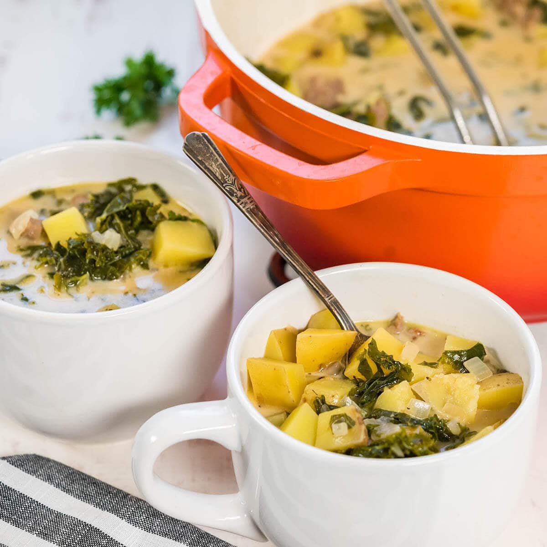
Operator: How far away does the dark green kale piece @ (x=399, y=445) sit from the point where this was shot? Answer in a sentence.
Robot: The range from the camera to the dark green kale piece @ (x=399, y=445) is 18.0 inches.
Operator: For this image, determine the depth of the dutch oven handle @ (x=282, y=164). Answer in a sentence.
Robot: Along the camera's viewing axis, the dutch oven handle @ (x=282, y=164) is 19.7 inches out.
Operator: Of the spot at pixel (x=439, y=439) and the spot at pixel (x=31, y=441), which lies nearer to the camera? Answer in a sentence.
Robot: Measured from the camera, the closer of the spot at pixel (x=439, y=439) and the spot at pixel (x=31, y=441) is the spot at pixel (x=439, y=439).
Operator: What is the true 3D distance from the spot at pixel (x=254, y=365) to the silver spoon @ (x=260, y=221)? Answer in a sentence.
Robot: The 3D distance between the spot at pixel (x=254, y=365) and the silver spoon @ (x=260, y=221) comes to 2.7 inches.
